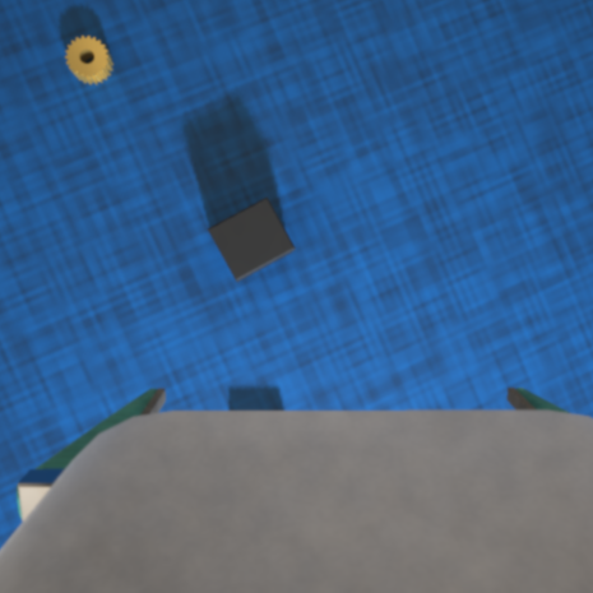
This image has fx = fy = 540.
Between the gear and the block, the end effector is closest to the block.
Between pixel [495, 287] and pixel [371, 19], the end effector is closest to pixel [495, 287].
